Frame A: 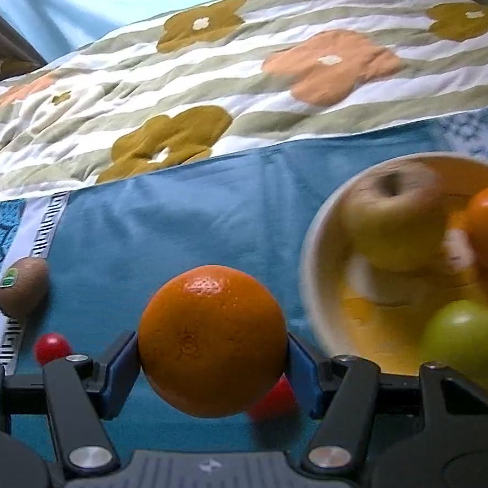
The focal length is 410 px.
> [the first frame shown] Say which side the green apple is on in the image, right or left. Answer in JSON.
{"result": "right"}
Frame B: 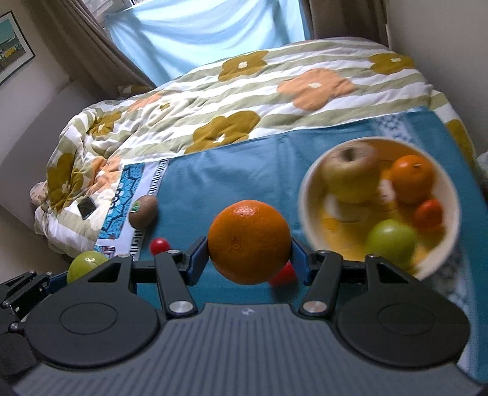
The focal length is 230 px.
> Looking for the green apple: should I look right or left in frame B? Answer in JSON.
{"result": "right"}
